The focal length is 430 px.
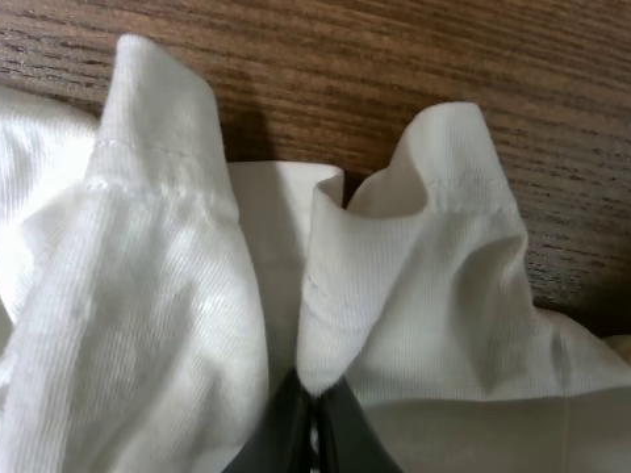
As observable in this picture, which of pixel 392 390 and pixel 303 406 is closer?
pixel 303 406

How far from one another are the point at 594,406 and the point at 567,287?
0.102 feet

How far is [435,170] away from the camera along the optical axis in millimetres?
85

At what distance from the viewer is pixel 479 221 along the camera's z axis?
8.6 centimetres

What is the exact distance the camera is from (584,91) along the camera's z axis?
3.71 inches

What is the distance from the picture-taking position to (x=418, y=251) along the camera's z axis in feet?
0.281

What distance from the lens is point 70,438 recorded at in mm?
76

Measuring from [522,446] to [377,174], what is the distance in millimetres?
75

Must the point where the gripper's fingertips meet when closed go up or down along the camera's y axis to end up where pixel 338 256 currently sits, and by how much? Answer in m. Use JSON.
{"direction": "up", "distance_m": 0.030}

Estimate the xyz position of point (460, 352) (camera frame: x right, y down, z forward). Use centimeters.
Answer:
(3.2, 2.5, 9.3)

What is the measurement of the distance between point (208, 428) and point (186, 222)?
1.74 inches

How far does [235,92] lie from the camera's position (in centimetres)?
8.7

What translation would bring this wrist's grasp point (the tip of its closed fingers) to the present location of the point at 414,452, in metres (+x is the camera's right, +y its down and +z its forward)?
(0.023, 0.017, 0.005)

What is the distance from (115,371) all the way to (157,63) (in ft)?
0.189

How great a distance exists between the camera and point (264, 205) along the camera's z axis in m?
0.090

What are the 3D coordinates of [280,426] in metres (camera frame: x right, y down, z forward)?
(-0.005, 0.030, 0.067)

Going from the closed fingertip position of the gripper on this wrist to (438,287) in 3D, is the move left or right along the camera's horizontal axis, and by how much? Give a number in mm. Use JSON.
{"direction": "right", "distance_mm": 26}

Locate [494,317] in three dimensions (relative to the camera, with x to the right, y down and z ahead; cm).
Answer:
(4.0, 1.8, 9.4)

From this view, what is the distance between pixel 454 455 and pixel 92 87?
0.371 feet

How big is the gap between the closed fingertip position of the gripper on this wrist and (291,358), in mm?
9

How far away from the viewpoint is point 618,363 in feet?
0.337

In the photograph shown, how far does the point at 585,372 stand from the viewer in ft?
0.329

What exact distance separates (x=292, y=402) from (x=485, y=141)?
0.207 ft
